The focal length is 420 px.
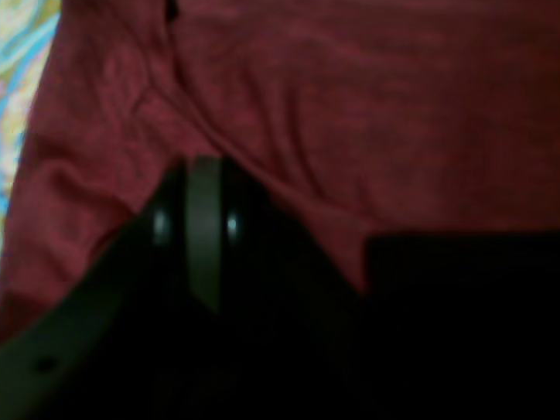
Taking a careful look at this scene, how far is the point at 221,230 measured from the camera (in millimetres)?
94

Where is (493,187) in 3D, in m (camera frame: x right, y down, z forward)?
(0.045, -0.005, 0.100)

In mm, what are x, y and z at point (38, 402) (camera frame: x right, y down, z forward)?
(-29, 23, 47)

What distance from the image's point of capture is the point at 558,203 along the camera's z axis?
0.10 meters

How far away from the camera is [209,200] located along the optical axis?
0.10 meters

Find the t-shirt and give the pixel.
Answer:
(411, 90)

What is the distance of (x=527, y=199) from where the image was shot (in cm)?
9.8

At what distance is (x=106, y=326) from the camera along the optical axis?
6.2cm

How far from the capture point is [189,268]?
94mm

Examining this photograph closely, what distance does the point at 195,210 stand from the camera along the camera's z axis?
3.69 inches

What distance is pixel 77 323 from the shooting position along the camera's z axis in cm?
6.2
